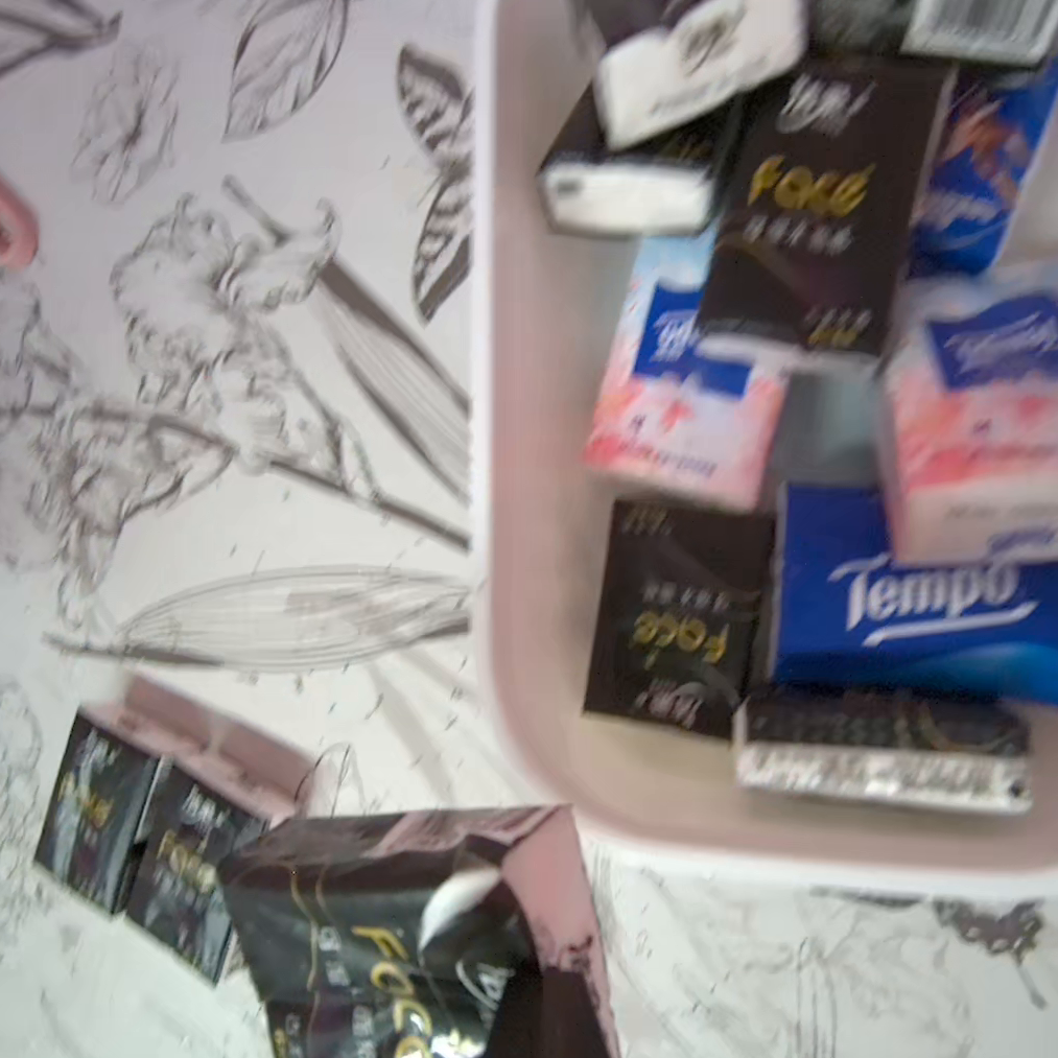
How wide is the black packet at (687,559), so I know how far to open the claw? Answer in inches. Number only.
1.8
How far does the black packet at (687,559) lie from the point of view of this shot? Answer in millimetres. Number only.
208
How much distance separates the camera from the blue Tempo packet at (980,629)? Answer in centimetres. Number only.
17.7
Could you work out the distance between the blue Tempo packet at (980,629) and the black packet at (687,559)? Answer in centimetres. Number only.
7.6
